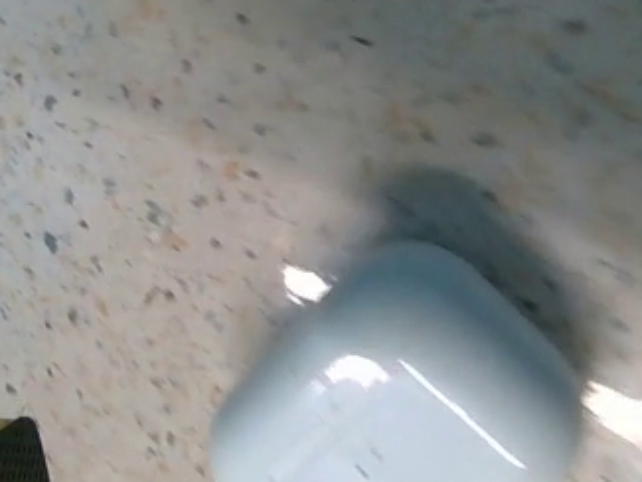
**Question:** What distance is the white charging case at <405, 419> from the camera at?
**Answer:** Roughly 109mm.

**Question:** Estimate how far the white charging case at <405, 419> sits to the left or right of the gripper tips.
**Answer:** 9mm to the right.

